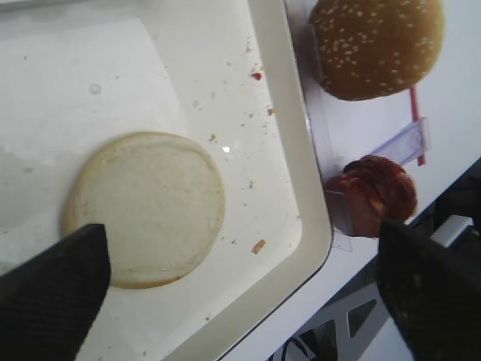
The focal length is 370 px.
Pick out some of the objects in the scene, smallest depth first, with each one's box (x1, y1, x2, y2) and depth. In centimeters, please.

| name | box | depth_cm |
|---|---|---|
| white tray | [0, 0, 331, 361] | 19.3 |
| sesame burger bun | [310, 0, 445, 101] | 22.6 |
| round bun half | [62, 132, 225, 289] | 22.7 |
| clear plastic holder | [289, 2, 430, 251] | 38.9 |

